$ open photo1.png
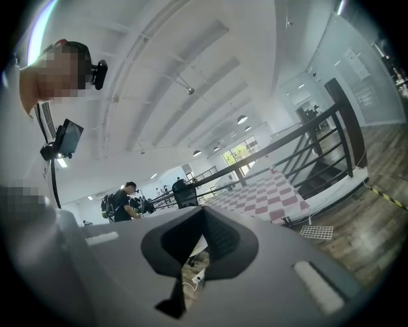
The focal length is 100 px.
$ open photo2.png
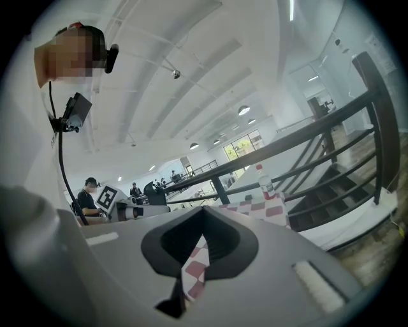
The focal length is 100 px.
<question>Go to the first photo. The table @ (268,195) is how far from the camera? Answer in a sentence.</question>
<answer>I'd estimate 2.1 ft.</answer>
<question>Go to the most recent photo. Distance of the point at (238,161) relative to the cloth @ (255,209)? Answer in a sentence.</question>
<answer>I get 1.1 ft.</answer>
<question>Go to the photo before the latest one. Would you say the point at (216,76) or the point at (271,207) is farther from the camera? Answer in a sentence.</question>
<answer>The point at (216,76) is farther.</answer>
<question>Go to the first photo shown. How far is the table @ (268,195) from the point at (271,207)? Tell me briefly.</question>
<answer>0.5 ft or so.</answer>
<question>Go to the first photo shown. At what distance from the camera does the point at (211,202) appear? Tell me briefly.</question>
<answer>4.1 ft or so.</answer>
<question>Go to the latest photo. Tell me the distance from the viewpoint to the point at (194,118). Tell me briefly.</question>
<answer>15.0 ft, roughly.</answer>
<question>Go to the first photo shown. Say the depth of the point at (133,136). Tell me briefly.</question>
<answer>Close to 11.7 ft.</answer>
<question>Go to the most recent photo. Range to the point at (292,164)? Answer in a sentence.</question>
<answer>It's about 5.1 ft away.</answer>
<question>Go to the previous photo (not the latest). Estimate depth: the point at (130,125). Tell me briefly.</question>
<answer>Estimated at 10.0 ft.</answer>
